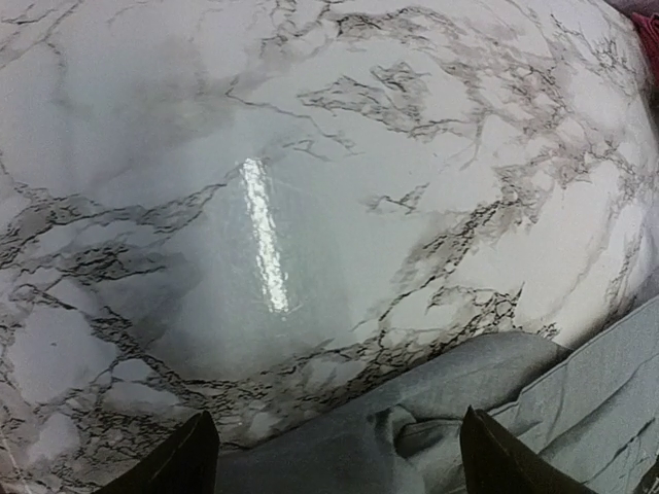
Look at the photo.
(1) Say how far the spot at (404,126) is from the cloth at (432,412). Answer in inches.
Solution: Looks like 5.7in.
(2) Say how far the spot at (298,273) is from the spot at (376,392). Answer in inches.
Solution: Looks like 2.6in.
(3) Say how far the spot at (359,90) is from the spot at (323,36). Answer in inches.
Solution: Looks like 1.3in.
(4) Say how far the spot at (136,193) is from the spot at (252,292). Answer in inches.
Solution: Looks like 2.5in.
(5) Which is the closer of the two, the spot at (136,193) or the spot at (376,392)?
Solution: The spot at (136,193), I think.
